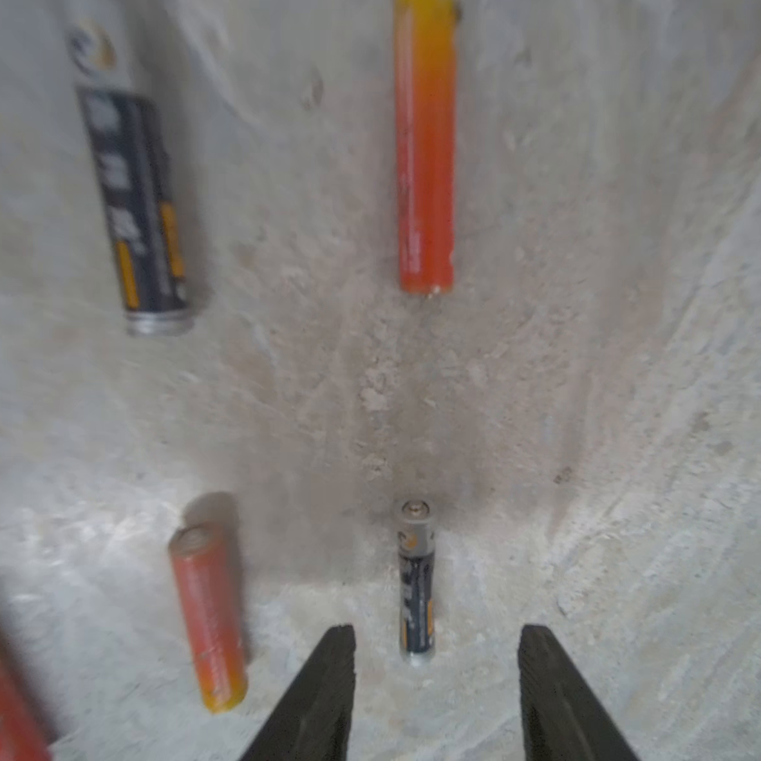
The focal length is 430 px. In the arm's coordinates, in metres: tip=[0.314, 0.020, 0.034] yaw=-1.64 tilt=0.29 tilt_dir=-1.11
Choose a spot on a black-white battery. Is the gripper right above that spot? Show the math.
Black-white battery: pixel (109, 73)
Going straight down, the gripper lands at: (424, 593)
Offset right in the picture ≈ -0.045 m
Offset up in the picture ≈ 0.099 m
Picture right, in the arm's axes = (cos(yaw), sin(yaw)) = (cos(-1.64), sin(-1.64)) = (-0.069, -0.998)
Picture up, in the arm's axes = (-sin(yaw), cos(yaw)) = (0.998, -0.069)
Move = offset right · picture right + offset up · picture up = -0.045 · (-0.069, -0.998) + 0.099 · (0.998, -0.069) = (0.102, 0.038) m
New position = tip + move = (0.314, 0.020) + (0.102, 0.038) = (0.416, 0.058) m
Length of the move = √(0.102² + 0.038²) = 0.109 m
Lined up (within 0.02 m)? 0.109 ≥ 0.02, so no
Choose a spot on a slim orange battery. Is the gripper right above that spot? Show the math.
Slim orange battery: pixel (199, 542)
Going straight down, the gripper lands at: (424, 593)
Offset right in the picture ≈ -0.048 m
Offset up in the picture ≈ 0.023 m
Picture right, in the arm's axes = (cos(yaw), sin(yaw)) = (cos(-1.64), sin(-1.64)) = (-0.069, -0.998)
Picture up, in the arm's axes = (-sin(yaw), cos(yaw)) = (0.998, -0.069)
Move = offset right · picture right + offset up · picture up = -0.048 · (-0.069, -0.998) + 0.023 · (0.998, -0.069) = (0.026, 0.046) m
New position = tip + move = (0.314, 0.020) + (0.026, 0.046) = (0.340, 0.066) m
Length of the move = √(0.026² + 0.046²) = 0.053 m
Lined up (within 0.02 m)? 0.053 ≥ 0.02, so no
